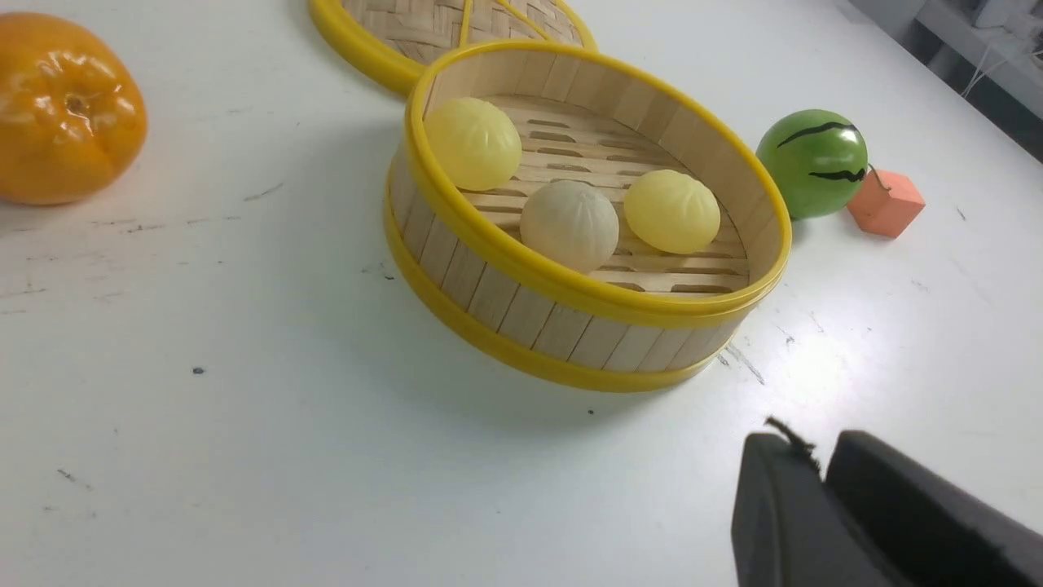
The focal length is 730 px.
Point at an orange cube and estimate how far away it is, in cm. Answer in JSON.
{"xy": [885, 205], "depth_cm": 56.0}
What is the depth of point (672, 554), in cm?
32.3
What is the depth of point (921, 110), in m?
0.83
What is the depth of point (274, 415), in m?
0.30
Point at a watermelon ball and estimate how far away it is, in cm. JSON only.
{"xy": [812, 156], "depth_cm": 50.8}
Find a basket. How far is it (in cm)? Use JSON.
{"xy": [621, 328], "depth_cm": 34.2}
